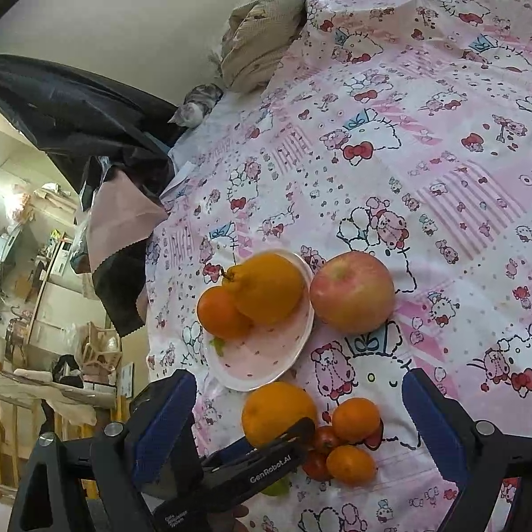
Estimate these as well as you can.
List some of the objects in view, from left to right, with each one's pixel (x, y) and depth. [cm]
1. wooden chair: [102, 347]; 185.4 cm
2. pink cloth: [121, 216]; 61.6 cm
3. orange fruit: [217, 313]; 34.8 cm
4. pink plate: [258, 359]; 35.9 cm
5. orange fruit: [266, 288]; 30.0 cm
6. green lime: [280, 487]; 25.0 cm
7. orange fruit: [350, 465]; 20.4 cm
8. red apple: [353, 292]; 23.9 cm
9. orange fruit: [355, 419]; 22.3 cm

